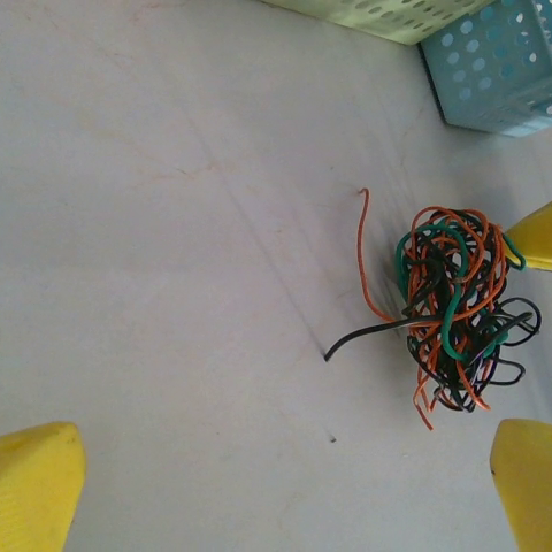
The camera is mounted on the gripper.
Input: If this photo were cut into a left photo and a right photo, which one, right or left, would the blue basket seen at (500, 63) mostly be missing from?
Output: Left
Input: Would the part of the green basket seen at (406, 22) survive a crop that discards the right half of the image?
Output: No
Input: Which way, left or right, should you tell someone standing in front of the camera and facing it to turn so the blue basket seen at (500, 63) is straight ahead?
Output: Left
